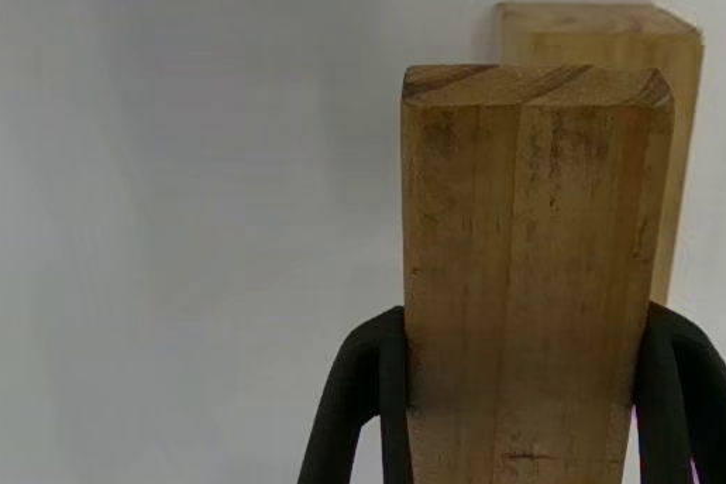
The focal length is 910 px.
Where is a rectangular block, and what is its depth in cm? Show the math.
Pixel: (534, 144)
Opposite edges: (405, 291), (649, 295)
Size in pixels = sqrt((649 - 405)^2 + (295 - 291)^2) = 244 px
Actual size: about 3.4 cm
Depth = focal length * actual size / size in pixels = 910 * 3.4 / 244 = 12.7 cm
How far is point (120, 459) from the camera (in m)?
0.232
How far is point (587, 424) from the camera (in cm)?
13.8
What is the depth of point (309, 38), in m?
0.192
